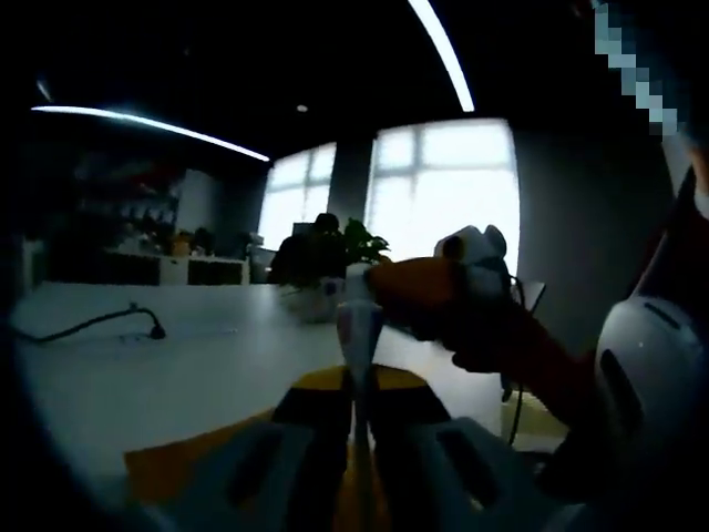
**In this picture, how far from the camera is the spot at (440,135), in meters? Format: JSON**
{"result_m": 2.593}

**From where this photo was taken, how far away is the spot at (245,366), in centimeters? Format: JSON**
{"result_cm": 35.1}

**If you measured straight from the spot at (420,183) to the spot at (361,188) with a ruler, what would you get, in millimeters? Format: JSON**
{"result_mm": 872}

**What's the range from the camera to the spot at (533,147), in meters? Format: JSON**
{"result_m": 1.882}

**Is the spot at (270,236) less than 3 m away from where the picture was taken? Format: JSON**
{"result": false}

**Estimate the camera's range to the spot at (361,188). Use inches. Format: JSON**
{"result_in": 126.0}

